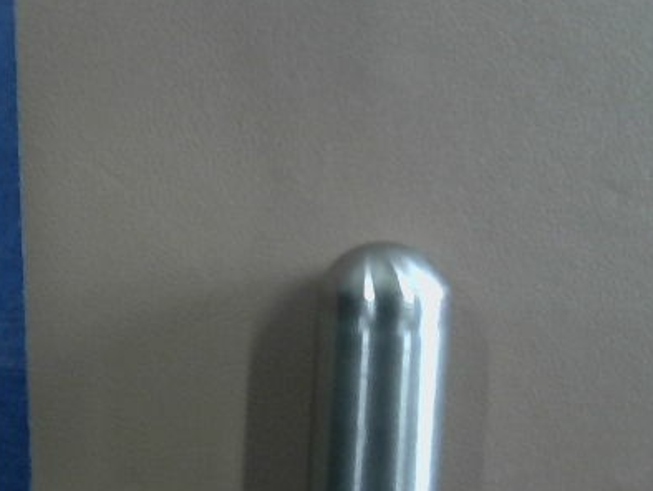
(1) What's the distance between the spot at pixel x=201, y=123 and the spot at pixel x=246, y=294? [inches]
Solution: about 1.3 in
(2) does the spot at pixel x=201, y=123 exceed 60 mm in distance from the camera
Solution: yes
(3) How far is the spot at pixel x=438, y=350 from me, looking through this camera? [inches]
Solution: about 5.7 in
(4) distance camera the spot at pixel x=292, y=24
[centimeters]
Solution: about 14.5 cm
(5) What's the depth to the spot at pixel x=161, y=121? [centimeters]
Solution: about 14.5 cm
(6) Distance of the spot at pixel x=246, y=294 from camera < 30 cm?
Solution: yes
